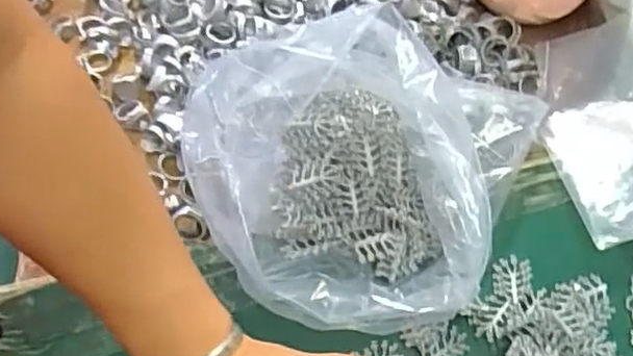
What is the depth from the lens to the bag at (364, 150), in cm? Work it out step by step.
Opposite edges: (183, 115), (545, 115)
True size across the line of sight ≈ 23.6 cm
Apparent size = 545 - 183 = 362 px
Focal length ≈ 630 px
Distance from the camera = focal length * true size / apparent size = 630 * 23.6 / 362 = 41.1 cm
